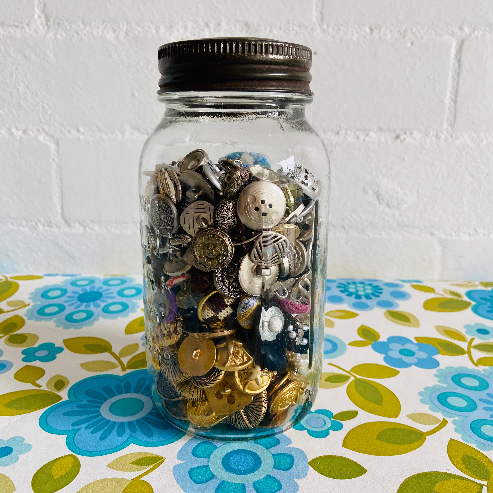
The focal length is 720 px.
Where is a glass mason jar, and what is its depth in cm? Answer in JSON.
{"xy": [233, 239], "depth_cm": 33.1}
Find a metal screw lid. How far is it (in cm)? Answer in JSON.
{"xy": [234, 65], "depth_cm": 31.6}
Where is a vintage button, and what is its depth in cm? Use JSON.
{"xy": [261, 205], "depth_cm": 32.5}
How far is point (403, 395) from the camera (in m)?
0.394
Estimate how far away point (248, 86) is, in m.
0.321
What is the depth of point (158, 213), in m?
0.342
